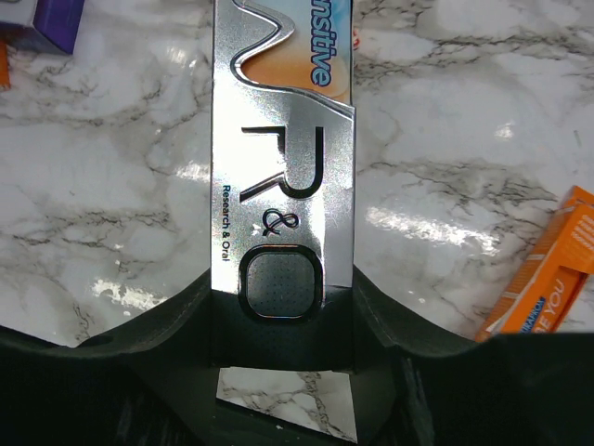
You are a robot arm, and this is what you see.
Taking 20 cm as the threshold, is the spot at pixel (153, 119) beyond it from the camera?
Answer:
Yes
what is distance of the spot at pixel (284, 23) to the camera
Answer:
Approximately 12.0 cm
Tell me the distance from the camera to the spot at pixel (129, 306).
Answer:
Approximately 27.1 cm
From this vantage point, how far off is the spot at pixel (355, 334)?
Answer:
Approximately 7.9 cm
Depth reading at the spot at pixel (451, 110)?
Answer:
Approximately 27.2 cm
